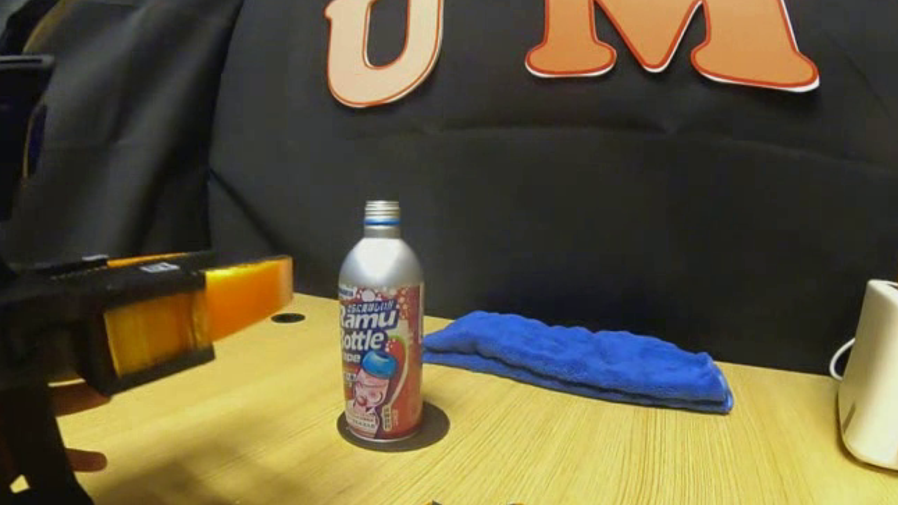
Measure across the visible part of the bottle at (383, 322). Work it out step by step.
Actual size ≈ 5.8 cm
Opposite edges: (339, 322), (421, 322)
Apparent size = 421 - 339 = 82 px
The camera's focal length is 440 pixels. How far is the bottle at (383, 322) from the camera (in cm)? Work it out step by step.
Distance from the camera = focal length * actual size / apparent size = 440 * 5.8 / 82 = 31.1 cm
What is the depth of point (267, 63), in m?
0.74
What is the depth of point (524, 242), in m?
0.58
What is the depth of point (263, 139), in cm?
79.0
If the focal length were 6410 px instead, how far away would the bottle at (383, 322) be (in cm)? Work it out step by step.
Distance from the camera = focal length * actual size / apparent size = 6410 * 5.8 / 82 = 453.4 cm
